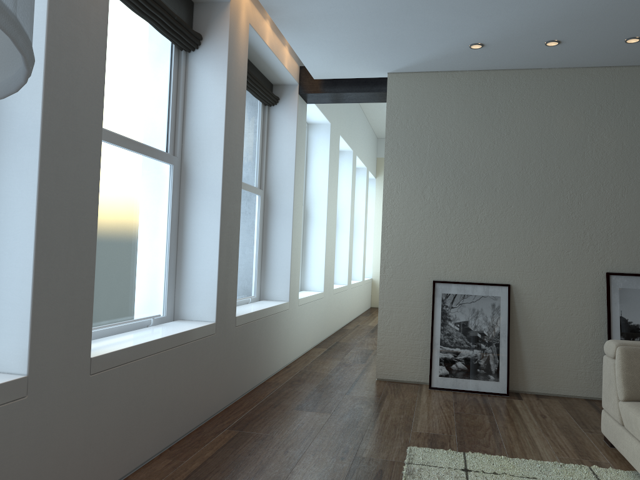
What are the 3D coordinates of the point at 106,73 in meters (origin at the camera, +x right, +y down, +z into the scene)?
(-1.23, -0.96, 3.20)

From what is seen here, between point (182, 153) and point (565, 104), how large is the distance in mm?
3463

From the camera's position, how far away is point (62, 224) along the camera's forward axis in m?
2.32

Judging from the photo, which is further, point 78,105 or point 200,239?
point 200,239

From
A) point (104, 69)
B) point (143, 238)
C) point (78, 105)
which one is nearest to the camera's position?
point (78, 105)

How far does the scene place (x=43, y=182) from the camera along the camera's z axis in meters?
2.20

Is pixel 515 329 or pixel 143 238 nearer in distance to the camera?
pixel 143 238

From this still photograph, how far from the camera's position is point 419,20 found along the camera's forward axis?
422 centimetres

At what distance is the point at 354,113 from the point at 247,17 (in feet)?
17.5

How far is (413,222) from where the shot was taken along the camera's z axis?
17.5 ft

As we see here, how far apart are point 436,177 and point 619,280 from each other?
6.09 feet

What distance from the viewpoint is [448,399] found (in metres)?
4.75

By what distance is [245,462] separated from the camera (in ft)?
10.3

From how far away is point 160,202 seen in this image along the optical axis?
149 inches

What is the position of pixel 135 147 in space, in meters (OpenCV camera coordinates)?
(-1.14, -0.58, 3.45)

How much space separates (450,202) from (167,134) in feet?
8.89

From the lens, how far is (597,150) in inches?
197

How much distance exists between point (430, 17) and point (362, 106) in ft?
20.2

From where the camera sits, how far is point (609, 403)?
3.64m

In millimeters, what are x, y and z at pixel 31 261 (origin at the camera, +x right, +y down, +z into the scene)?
(-1126, 84, 2164)

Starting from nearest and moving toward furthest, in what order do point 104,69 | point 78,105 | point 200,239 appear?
point 78,105
point 104,69
point 200,239

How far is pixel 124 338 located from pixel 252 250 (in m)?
2.64

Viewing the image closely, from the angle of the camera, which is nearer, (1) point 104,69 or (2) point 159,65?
(1) point 104,69
